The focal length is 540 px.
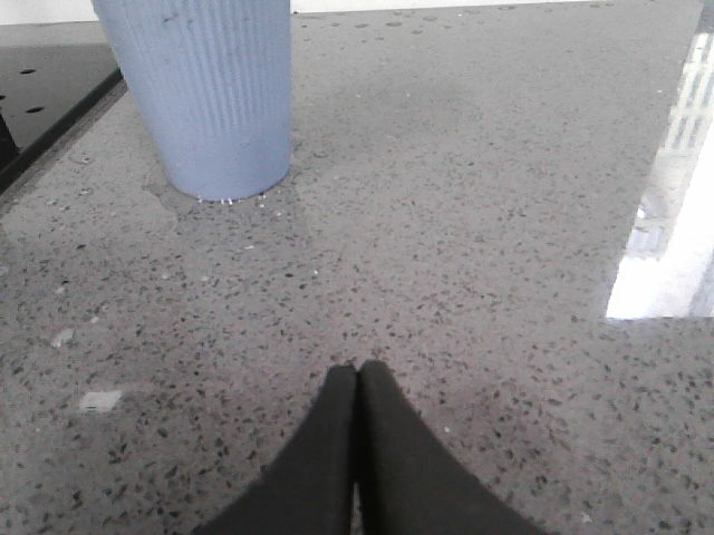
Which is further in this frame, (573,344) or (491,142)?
(491,142)

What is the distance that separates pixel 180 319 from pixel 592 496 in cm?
13.4

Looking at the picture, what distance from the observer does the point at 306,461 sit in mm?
77

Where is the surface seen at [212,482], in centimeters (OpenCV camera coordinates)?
(-3.8, 5.7, 13.9)

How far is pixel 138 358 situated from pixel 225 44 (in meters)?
0.12

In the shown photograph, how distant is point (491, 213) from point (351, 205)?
0.197 feet

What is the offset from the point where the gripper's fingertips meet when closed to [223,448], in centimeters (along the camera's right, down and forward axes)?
(-3.7, 2.0, 2.9)

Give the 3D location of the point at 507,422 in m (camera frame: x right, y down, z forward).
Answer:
(0.040, 0.045, 0.149)

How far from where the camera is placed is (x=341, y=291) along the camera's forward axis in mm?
195

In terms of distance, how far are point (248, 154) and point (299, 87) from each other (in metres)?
0.14

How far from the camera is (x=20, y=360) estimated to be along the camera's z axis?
17.4 centimetres

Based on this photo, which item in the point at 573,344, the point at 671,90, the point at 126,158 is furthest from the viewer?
the point at 671,90

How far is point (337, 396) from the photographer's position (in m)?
0.10

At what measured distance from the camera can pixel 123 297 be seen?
0.648 ft

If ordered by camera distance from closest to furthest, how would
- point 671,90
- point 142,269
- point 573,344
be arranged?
point 573,344 → point 142,269 → point 671,90

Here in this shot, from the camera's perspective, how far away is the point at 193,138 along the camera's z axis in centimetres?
22.5

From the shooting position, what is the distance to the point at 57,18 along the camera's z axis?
51.9 cm

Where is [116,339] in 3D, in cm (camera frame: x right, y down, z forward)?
(-8.0, 2.7, 18.0)

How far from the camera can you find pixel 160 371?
0.17m

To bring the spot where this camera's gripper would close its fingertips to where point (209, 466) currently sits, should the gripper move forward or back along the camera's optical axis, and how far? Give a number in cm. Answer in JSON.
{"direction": "forward", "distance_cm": 2.5}

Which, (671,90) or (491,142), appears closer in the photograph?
(491,142)

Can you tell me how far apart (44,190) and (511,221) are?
0.22 meters

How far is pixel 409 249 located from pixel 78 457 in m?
0.13

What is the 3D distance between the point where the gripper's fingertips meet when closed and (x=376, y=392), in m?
0.02

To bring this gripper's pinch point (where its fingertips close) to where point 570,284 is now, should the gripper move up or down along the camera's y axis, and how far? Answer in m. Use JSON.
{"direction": "up", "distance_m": 0.022}

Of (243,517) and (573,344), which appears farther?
(573,344)

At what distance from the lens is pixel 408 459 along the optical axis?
7.8cm
